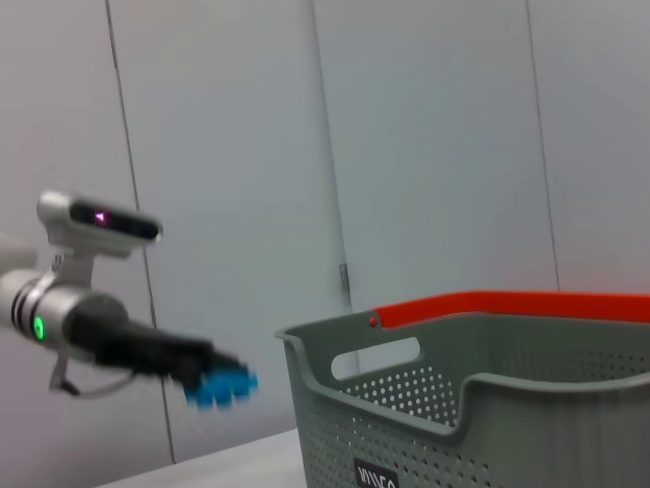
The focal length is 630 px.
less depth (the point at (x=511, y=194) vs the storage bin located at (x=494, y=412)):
storage bin located at (x=494, y=412)
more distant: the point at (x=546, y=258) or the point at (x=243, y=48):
point at (x=243, y=48)
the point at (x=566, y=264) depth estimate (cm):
63.8
